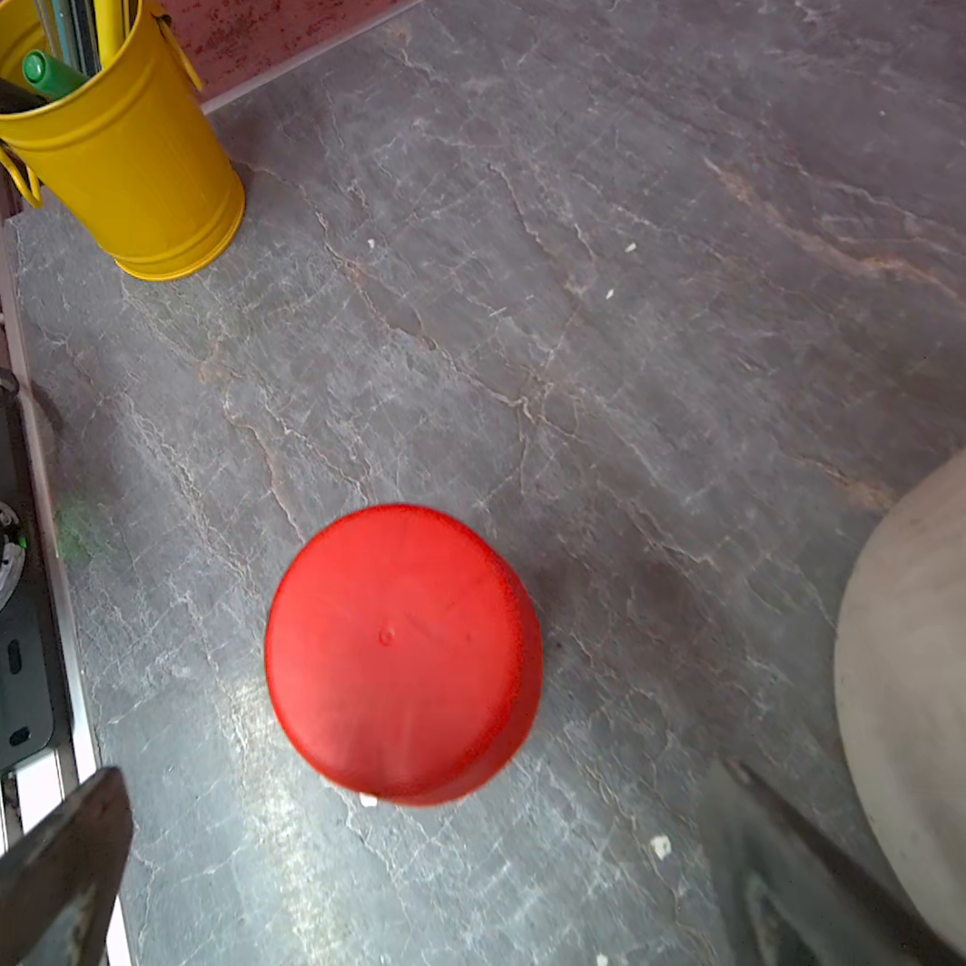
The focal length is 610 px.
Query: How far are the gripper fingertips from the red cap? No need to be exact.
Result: roughly 2 inches
